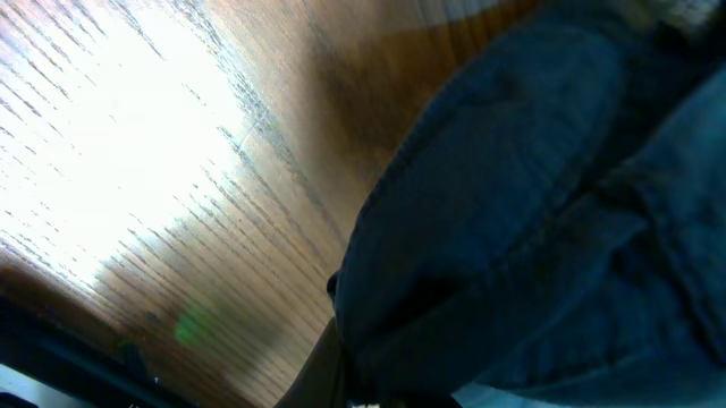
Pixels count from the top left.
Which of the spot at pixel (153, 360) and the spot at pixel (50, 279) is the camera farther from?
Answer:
The spot at pixel (153, 360).
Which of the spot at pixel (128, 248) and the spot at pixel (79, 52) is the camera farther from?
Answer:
The spot at pixel (128, 248).
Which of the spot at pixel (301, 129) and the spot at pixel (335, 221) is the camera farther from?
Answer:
The spot at pixel (335, 221).
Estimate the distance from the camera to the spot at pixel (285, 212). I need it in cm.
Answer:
16.5 centimetres.
